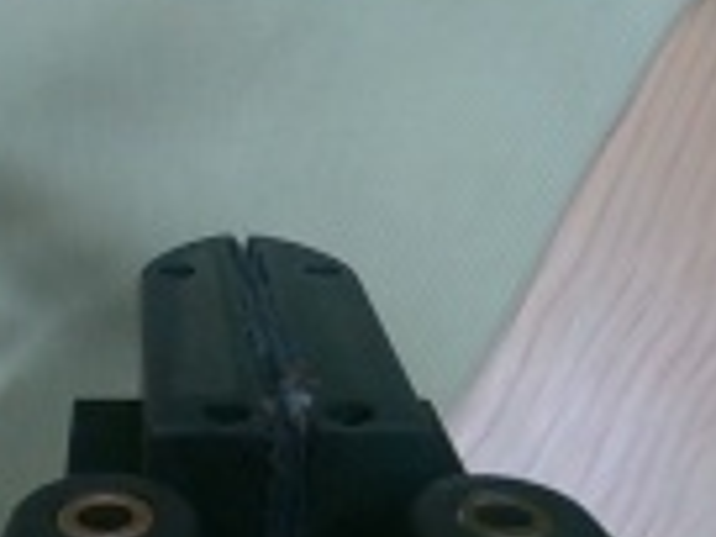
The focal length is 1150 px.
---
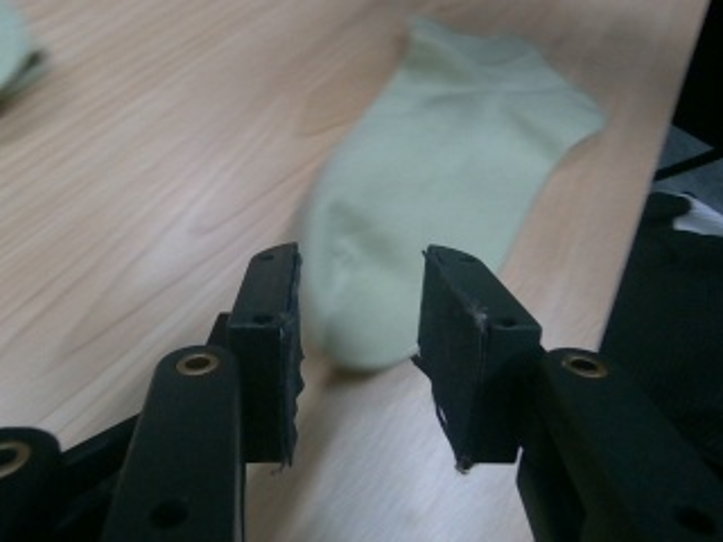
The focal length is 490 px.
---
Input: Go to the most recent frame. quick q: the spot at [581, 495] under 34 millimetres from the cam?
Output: No.
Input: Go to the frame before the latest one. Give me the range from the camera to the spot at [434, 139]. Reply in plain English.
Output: It's about 136 millimetres away.
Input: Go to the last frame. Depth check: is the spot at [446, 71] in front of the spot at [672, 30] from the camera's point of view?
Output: Yes.
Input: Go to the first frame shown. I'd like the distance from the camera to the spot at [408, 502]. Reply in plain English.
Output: 77 millimetres, roughly.
